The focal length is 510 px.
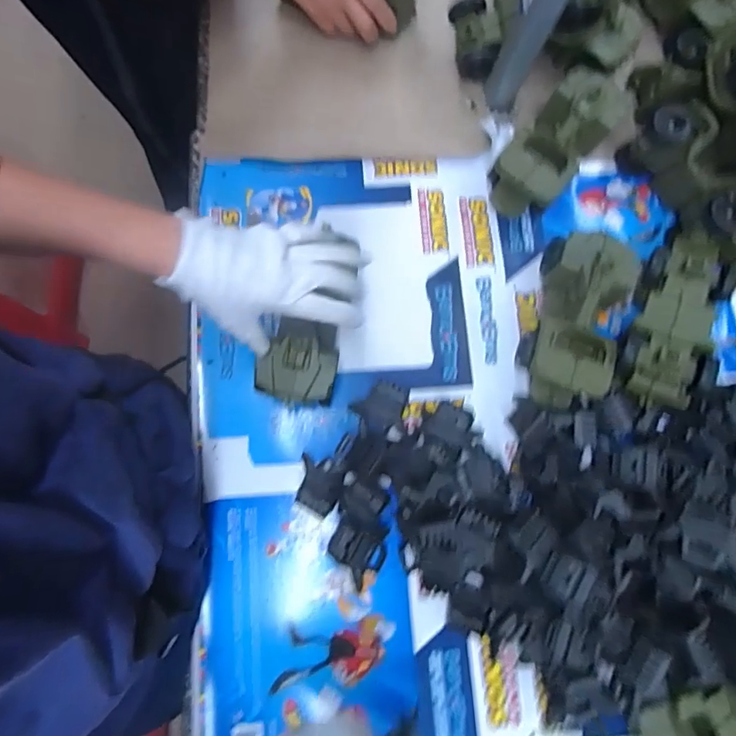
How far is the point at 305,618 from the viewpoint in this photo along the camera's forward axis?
0.51 meters

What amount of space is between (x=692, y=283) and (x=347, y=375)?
36.5 centimetres

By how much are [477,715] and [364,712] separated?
0.11m

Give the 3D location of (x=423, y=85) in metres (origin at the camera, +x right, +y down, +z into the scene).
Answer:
(0.071, -0.365, 0.635)

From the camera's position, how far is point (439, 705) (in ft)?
1.67

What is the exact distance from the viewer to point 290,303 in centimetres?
40.9

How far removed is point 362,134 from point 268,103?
0.13m

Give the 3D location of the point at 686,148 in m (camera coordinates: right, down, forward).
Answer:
(0.349, -0.243, 0.564)

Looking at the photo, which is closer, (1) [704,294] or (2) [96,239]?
(2) [96,239]

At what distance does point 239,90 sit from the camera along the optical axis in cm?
61.5

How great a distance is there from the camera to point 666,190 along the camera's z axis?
1.943ft

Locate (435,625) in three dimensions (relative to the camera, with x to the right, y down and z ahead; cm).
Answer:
(6.6, 25.3, 52.3)

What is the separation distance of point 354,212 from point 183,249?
253mm

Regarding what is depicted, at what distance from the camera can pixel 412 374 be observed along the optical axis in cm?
56.3

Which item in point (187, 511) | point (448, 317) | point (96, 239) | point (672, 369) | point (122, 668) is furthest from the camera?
point (448, 317)

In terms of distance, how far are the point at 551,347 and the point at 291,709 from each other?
43.6 cm

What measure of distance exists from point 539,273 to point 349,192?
9.55 inches

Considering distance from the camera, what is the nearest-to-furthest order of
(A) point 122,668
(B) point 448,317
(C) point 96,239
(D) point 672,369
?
1. (A) point 122,668
2. (C) point 96,239
3. (D) point 672,369
4. (B) point 448,317

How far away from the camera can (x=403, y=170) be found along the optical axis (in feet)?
1.94

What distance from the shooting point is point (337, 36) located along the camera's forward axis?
0.62 meters

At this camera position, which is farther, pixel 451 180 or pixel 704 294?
pixel 451 180

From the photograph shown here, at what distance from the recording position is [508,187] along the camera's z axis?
1.840 ft

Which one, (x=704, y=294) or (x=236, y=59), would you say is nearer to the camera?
(x=704, y=294)
